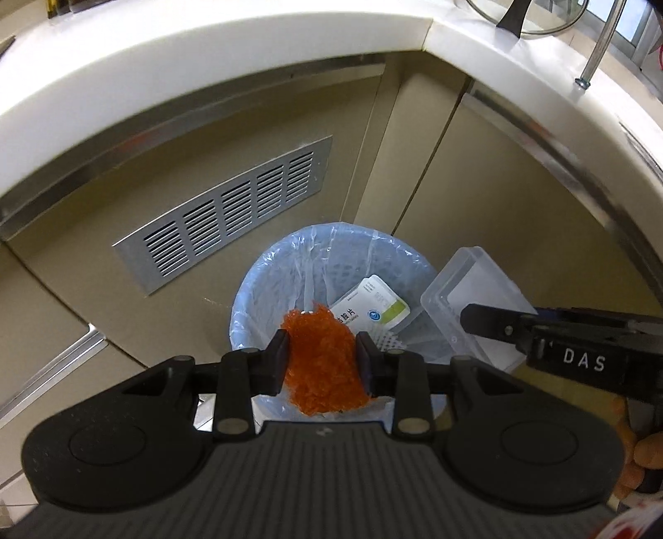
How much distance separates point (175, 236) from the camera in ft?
0.775

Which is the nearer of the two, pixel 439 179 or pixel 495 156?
pixel 495 156

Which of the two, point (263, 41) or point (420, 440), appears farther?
point (263, 41)

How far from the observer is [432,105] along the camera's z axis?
0.294 metres

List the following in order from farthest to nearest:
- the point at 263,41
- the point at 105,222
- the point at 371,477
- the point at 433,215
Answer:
the point at 433,215 > the point at 105,222 > the point at 263,41 > the point at 371,477

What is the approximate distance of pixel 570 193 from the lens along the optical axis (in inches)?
8.59

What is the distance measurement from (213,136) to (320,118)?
0.361 feet

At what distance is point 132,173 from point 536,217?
1.179 feet

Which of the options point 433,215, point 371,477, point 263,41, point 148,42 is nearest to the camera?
point 371,477

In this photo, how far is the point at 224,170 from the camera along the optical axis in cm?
22.6

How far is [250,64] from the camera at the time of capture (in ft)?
0.478

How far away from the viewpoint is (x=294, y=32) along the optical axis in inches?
5.78

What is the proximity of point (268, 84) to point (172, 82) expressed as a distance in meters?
0.085

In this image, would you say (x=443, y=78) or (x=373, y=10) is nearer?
(x=373, y=10)

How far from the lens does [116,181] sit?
15.7cm

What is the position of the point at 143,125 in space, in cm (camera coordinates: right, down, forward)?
(-10.3, -7.9, 14.2)

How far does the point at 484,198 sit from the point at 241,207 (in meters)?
0.258

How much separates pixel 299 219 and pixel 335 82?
0.586ft

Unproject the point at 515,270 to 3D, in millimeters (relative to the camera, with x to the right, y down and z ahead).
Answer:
(229, 9, 317)

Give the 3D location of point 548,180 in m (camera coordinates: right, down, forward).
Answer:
(0.219, -0.080, 0.233)

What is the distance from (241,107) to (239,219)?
0.391 feet

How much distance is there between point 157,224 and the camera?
0.211 metres

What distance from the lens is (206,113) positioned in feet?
0.561
